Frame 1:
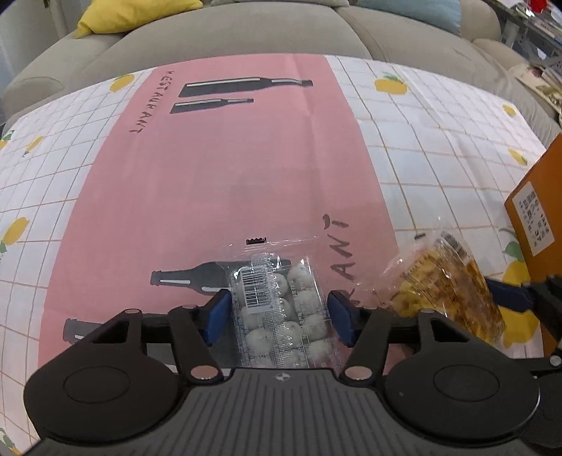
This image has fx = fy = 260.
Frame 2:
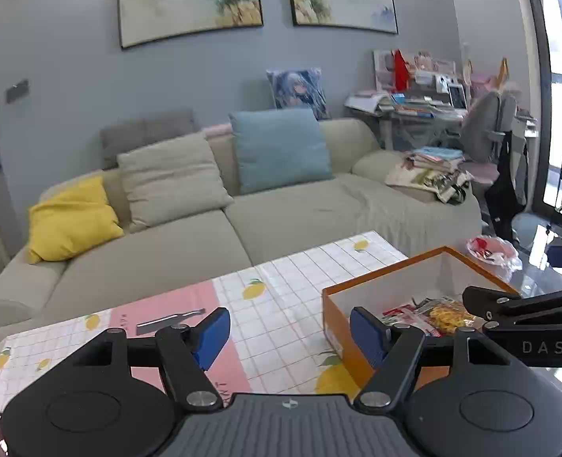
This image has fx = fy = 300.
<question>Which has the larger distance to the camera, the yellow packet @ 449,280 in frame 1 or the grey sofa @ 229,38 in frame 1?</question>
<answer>The grey sofa</answer>
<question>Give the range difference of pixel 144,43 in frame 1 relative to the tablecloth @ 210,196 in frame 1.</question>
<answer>Around 22.3 cm</answer>
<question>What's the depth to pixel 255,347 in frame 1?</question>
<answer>Around 13.1 cm</answer>
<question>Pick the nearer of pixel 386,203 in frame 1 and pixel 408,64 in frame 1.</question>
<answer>Pixel 386,203 in frame 1</answer>
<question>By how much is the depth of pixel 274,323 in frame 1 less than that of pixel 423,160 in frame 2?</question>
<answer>103.8 cm</answer>
